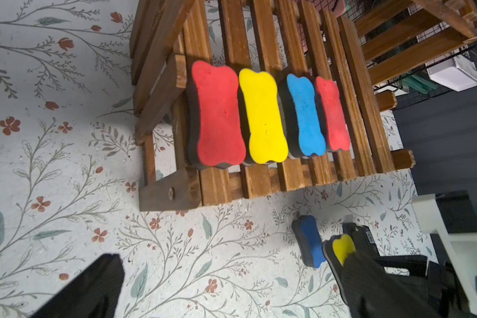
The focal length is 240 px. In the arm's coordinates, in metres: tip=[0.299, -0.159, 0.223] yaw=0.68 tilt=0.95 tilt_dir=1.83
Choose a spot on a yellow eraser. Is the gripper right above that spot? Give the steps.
Yellow eraser: at (268, 145)
Where the gripper would land: (137, 242)
Error right in the picture ≈ 0.057 m
Error up in the picture ≈ 0.069 m
Picture right, in the arm's axes = (cos(yaw), sin(yaw)) = (cos(0.68), sin(0.68)) = (0.778, 0.629)
Picture up, in the arm's axes = (-sin(yaw), cos(yaw)) = (-0.629, 0.778)
Move = error right × picture right + error up × picture up = 0.057 × (0.778, 0.629) + 0.069 × (-0.629, 0.778) = (0.001, 0.090) m
Goal = tip + move = (0.299, -0.159) + (0.001, 0.090) = (0.300, -0.069) m
Length of the move = √(0.001² + 0.090²) = 0.090 m
Lined up (within 0.02 m)? 0.090 ≥ 0.02, so no
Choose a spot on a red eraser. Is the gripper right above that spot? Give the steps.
Red eraser: at (333, 123)
Where the gripper would land: (137, 242)
Error right in the picture ≈ 0.131 m
Error up in the picture ≈ 0.098 m
Picture right, in the arm's axes = (cos(yaw), sin(yaw)) = (cos(0.68), sin(0.68)) = (0.778, 0.629)
Picture up, in the arm's axes = (-sin(yaw), cos(yaw)) = (-0.629, 0.778)
Move = error right × picture right + error up × picture up = 0.131 × (0.778, 0.629) + 0.098 × (-0.629, 0.778) = (0.040, 0.159) m
Goal = tip + move = (0.299, -0.159) + (0.040, 0.159) = (0.339, 0.000) m
Length of the move = √(0.040² + 0.159²) = 0.164 m
Lined up (within 0.02 m)? 0.164 ≥ 0.02, so no
